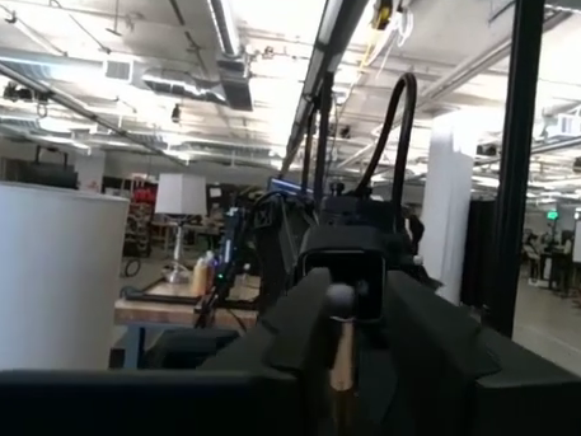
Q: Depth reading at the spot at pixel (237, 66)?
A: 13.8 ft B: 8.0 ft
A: A
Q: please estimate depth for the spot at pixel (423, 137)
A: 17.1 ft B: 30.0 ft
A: A
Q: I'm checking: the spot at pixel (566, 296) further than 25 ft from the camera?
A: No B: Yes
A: A
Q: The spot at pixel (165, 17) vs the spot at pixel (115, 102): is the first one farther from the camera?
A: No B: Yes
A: A
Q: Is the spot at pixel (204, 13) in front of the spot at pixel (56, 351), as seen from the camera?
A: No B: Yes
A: A
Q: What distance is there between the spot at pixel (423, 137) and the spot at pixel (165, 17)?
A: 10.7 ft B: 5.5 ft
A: A
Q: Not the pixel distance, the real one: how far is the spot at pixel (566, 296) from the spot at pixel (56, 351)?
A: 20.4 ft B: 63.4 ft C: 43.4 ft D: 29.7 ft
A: A
